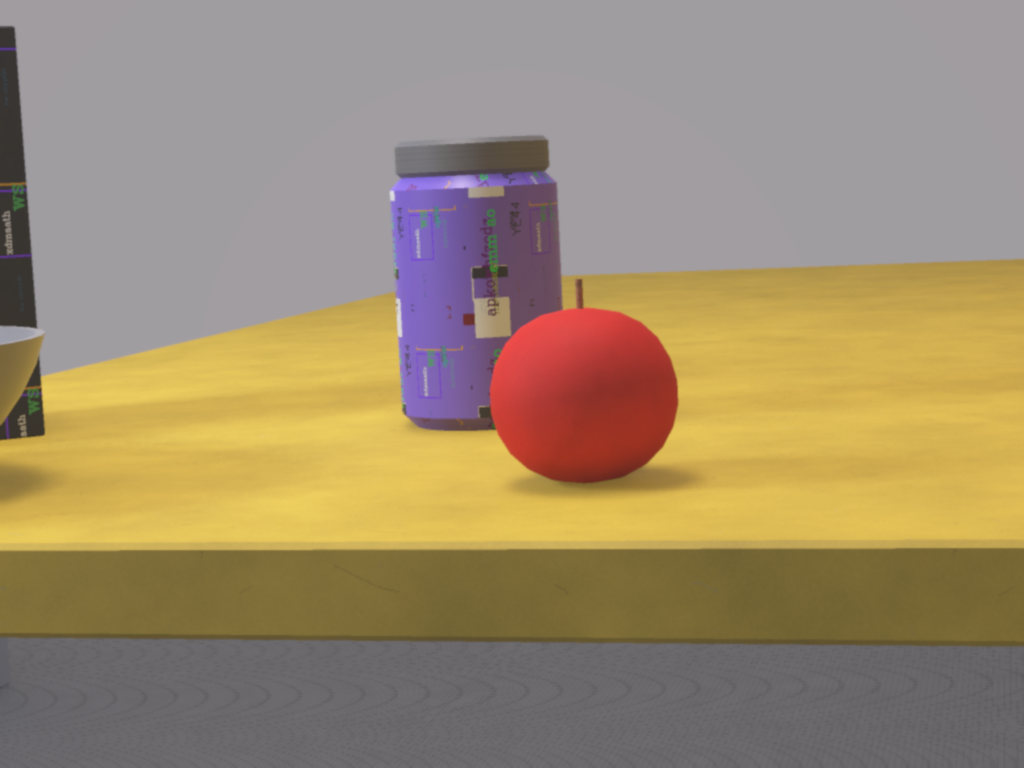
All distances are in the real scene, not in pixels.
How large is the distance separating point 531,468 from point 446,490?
0.031m

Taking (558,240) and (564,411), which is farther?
(558,240)

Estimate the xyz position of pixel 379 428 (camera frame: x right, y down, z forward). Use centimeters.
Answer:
(-5.7, 1.9, 86.2)

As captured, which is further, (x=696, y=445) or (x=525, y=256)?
(x=525, y=256)

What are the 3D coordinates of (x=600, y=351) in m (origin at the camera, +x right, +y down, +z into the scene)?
(0.029, -0.011, 0.659)

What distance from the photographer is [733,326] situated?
1.293 meters

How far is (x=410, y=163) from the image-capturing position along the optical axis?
83.5cm

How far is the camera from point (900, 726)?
3.338 meters

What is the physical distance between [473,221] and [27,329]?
18.3 centimetres

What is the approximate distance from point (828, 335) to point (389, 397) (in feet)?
1.082

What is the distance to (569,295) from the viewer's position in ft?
5.519

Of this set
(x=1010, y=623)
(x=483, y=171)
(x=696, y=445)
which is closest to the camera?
(x=1010, y=623)

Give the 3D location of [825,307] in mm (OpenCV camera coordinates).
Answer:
(220, -54, 1413)

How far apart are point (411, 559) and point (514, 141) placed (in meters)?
0.282

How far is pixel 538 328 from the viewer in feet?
2.205

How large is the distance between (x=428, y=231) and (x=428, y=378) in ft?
0.200

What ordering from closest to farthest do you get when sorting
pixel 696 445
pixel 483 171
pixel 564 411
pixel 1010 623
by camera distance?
pixel 1010 623, pixel 564 411, pixel 696 445, pixel 483 171

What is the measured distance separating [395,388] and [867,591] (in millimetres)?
488

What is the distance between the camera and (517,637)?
58.8 centimetres

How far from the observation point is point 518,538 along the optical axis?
0.590m

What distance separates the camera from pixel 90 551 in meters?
0.617

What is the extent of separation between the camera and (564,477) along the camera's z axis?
26.56 inches

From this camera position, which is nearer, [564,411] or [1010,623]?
[1010,623]
